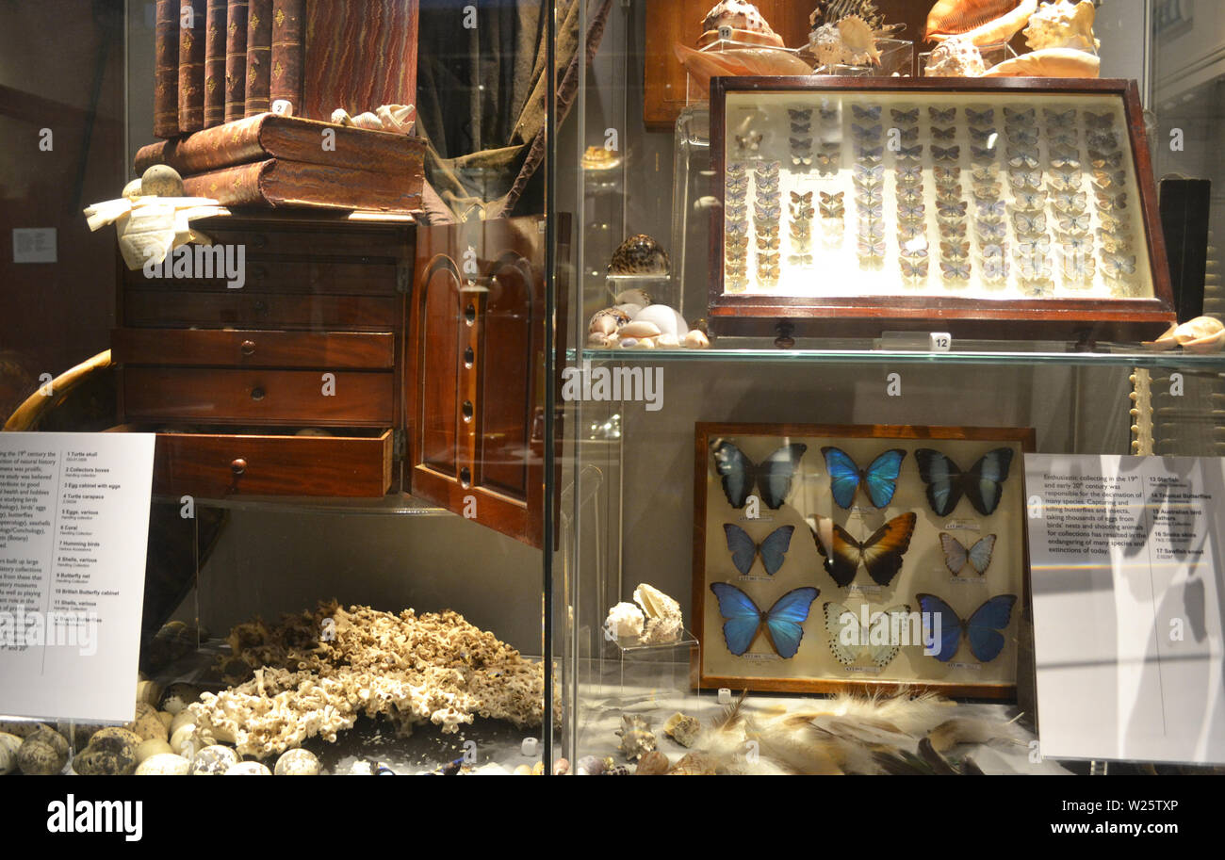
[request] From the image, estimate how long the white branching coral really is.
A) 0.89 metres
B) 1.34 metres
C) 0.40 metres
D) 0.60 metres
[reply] C
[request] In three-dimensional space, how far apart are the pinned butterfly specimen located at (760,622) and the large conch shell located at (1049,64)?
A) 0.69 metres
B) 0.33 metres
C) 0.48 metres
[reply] A
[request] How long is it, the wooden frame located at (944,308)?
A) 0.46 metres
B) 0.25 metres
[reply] A
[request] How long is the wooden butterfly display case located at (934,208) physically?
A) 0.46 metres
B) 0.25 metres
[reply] A
